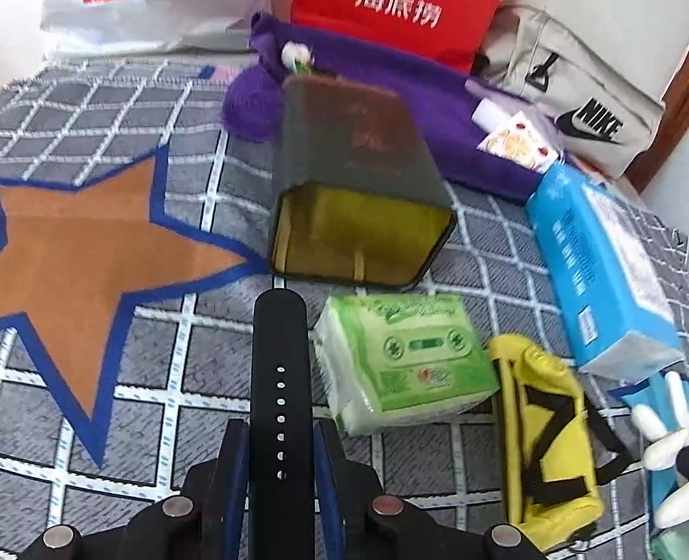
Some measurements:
- Compared with the orange star at x=82, y=266, is the black watch strap at x=280, y=387 farther from the camera? True or false?
- False.
- What is the depth value of the green tissue packet at x=404, y=361, in cm?
- 15.5 centimetres.
- Say how far the dark tin at x=356, y=189 is from the spot at pixel x=14, y=325. Answer in cm.
- 16.6 centimetres.
